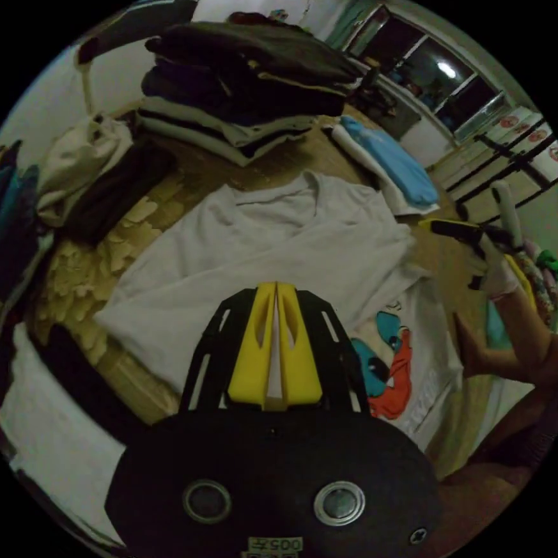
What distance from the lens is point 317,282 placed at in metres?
0.273

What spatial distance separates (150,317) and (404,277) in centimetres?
46.4

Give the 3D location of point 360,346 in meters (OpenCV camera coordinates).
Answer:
(0.138, 0.110, 0.269)

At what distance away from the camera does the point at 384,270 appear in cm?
32.8

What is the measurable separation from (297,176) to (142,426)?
0.513 metres

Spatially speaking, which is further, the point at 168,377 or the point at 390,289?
the point at 390,289

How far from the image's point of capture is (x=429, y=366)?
312 mm

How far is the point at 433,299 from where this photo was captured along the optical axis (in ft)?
1.210

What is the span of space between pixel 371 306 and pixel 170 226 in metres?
0.361

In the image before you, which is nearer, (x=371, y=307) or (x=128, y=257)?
(x=128, y=257)

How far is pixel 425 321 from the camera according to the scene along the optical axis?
1.111 ft

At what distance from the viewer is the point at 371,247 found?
334 mm

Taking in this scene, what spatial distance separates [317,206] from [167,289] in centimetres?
29.4

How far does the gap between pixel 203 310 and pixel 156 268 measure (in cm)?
9.1

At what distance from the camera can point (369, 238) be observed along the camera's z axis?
0.338 metres

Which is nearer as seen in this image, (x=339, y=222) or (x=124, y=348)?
(x=124, y=348)

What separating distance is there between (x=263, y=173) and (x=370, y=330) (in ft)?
1.196

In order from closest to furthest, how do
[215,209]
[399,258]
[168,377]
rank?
1. [168,377]
2. [215,209]
3. [399,258]

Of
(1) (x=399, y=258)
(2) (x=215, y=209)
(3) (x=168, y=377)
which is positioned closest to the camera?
(3) (x=168, y=377)

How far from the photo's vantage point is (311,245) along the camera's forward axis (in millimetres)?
291

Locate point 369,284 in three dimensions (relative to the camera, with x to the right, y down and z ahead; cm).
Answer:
(16.6, 0.8, 30.5)

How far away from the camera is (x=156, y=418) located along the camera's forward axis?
15.7cm

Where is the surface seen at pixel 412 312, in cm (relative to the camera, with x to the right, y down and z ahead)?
(29.6, 6.8, 32.9)
